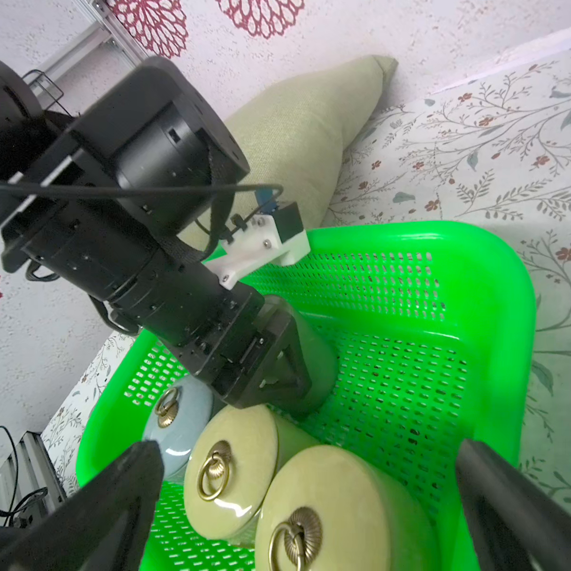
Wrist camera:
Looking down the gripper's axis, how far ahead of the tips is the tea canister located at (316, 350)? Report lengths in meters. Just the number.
0.165
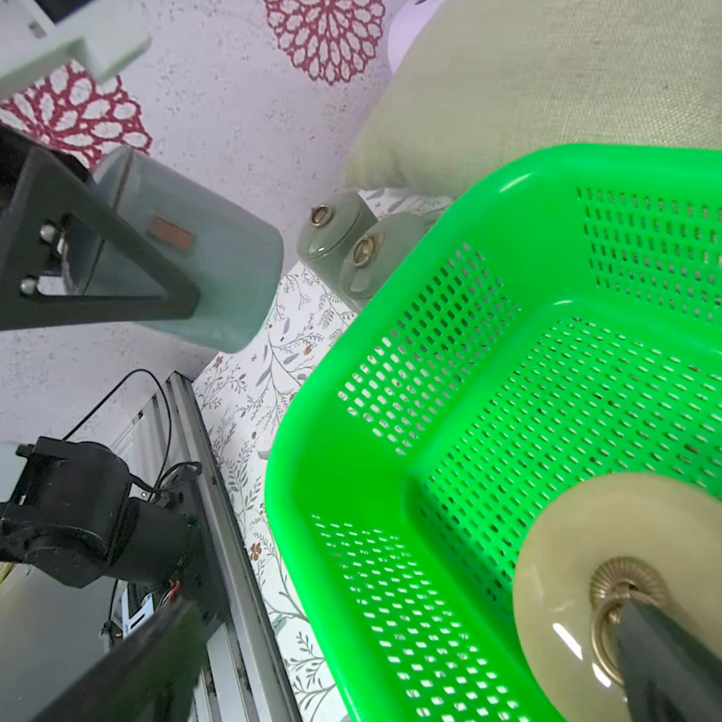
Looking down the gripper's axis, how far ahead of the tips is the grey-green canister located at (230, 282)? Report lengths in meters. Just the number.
0.150
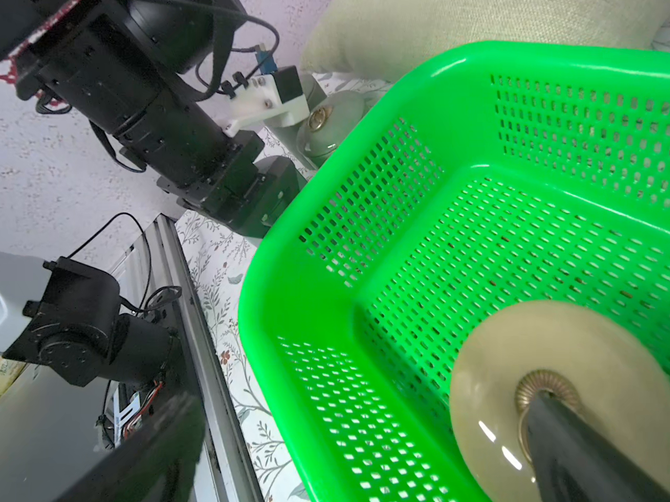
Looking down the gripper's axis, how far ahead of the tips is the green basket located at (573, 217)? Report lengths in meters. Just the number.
0.171
